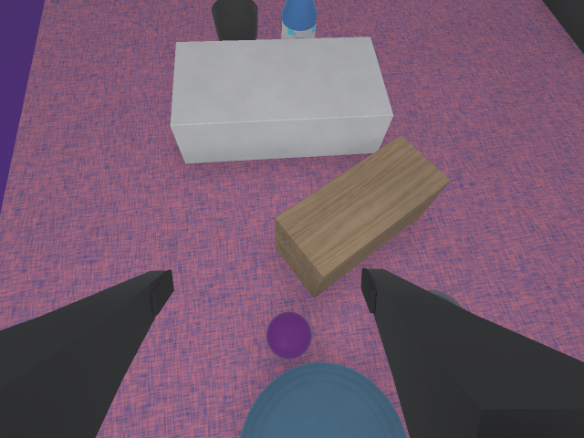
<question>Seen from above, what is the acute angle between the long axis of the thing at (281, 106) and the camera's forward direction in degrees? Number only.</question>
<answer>79</answer>
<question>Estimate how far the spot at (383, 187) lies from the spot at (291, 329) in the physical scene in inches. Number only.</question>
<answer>6.6</answer>
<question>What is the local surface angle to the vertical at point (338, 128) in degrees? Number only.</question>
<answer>0</answer>
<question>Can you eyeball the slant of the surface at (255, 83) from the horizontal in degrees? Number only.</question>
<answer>0</answer>
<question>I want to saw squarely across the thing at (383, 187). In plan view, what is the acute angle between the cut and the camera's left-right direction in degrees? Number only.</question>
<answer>48</answer>
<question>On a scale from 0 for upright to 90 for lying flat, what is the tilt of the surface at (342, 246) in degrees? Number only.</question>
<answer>90</answer>
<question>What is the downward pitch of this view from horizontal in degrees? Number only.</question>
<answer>64</answer>
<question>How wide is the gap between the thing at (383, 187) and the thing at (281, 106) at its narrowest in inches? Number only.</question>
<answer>1.4</answer>
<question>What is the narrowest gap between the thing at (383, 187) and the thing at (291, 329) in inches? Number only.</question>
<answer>1.1</answer>
